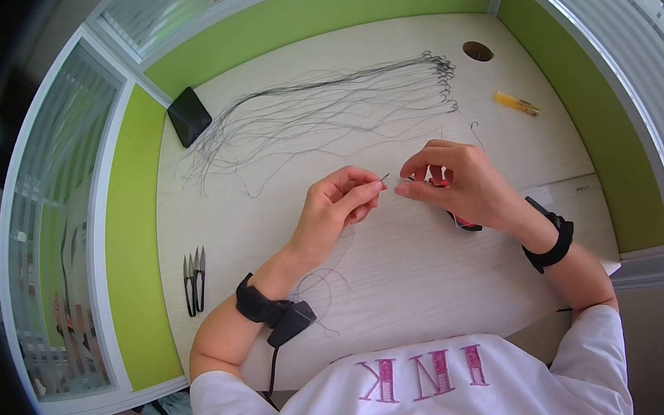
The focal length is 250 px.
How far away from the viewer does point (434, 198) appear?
221mm

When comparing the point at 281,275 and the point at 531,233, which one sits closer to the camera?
the point at 531,233

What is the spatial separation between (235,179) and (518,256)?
0.430 m

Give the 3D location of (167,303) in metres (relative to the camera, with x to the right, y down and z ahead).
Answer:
(-0.305, 0.167, 0.366)

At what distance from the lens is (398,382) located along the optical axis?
199mm

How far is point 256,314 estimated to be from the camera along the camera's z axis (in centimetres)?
26.7

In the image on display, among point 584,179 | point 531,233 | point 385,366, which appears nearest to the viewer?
point 531,233

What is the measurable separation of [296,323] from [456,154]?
24.9cm

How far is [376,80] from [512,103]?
230 millimetres

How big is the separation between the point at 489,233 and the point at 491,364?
0.167 meters

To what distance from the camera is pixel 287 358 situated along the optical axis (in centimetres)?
29.9

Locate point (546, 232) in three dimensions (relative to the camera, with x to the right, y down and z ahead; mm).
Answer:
(201, 24, 176)

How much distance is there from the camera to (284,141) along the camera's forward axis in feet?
1.248

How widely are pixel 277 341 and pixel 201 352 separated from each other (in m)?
0.113

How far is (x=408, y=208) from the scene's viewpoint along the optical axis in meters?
0.310

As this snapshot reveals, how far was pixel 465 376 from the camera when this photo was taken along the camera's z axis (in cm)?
17.1

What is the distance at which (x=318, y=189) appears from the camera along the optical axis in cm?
26.8

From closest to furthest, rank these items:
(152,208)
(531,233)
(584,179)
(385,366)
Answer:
(531,233) < (385,366) < (584,179) < (152,208)

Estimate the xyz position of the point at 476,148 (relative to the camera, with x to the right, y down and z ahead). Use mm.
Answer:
(133, -56, 205)

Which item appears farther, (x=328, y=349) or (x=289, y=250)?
(x=328, y=349)

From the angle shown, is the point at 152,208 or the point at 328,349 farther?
the point at 152,208

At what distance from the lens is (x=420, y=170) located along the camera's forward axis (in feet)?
0.861

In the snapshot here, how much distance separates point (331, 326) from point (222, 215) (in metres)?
0.232
